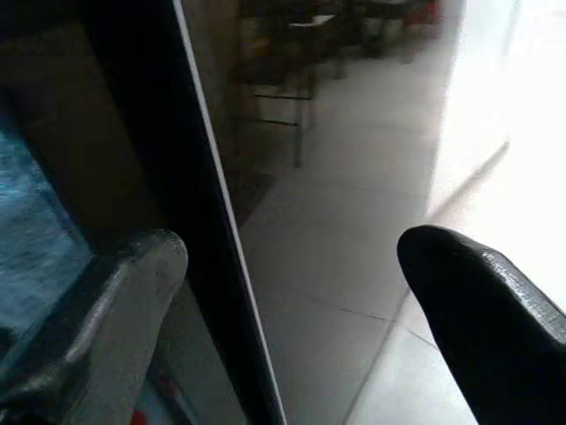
Operator: How far does the camera sit from pixel column 165, row 294?
Robot: That's 90 mm.
Operator: Tell me how far it is between pixel column 165, row 294 and pixel column 457, row 263.
Robot: Looks like 71 mm.
Operator: Pixel column 417, row 237 or pixel column 456, row 344: which one is farther away from the camera?
Robot: It would be pixel column 417, row 237.
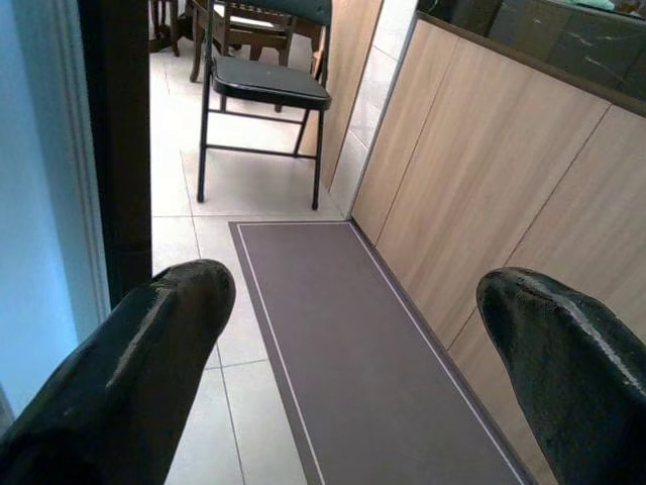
Operator: How far does the camera sit from pixel column 540, row 423?
Robot: That's 78 mm.
Operator: Tell me how far it is between pixel column 377, row 116 and pixel column 314, row 427.
Robot: Looks like 993 mm.
Operator: Pixel column 429, row 34 or pixel column 314, row 427: which one is farther away from the camera?
Robot: It would be pixel column 429, row 34.
